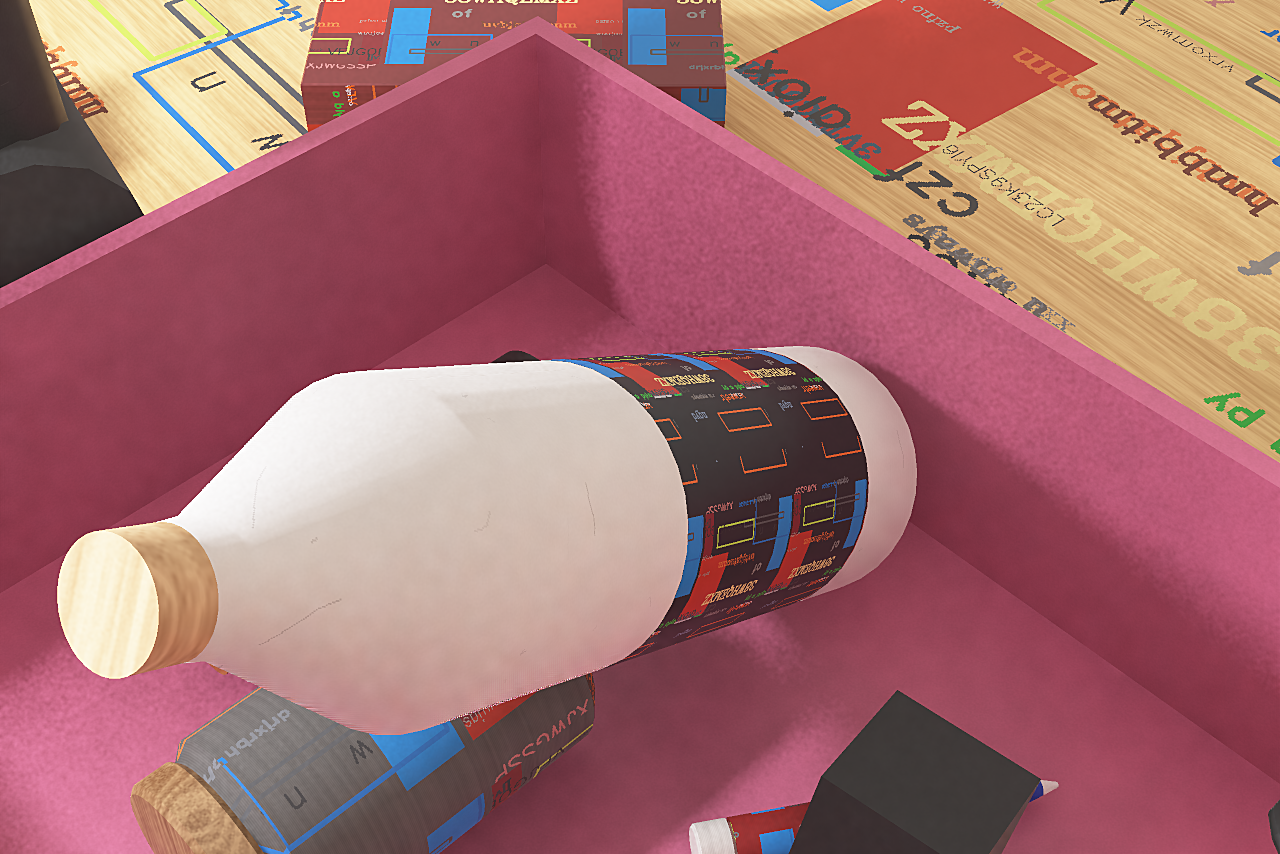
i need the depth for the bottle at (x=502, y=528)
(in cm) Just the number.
38

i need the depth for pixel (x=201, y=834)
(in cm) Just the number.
47

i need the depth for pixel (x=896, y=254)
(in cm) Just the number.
57

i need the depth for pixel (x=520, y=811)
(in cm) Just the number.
55

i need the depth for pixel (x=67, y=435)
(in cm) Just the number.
59

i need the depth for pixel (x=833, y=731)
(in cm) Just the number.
57

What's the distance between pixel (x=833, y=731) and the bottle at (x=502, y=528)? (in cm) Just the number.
23

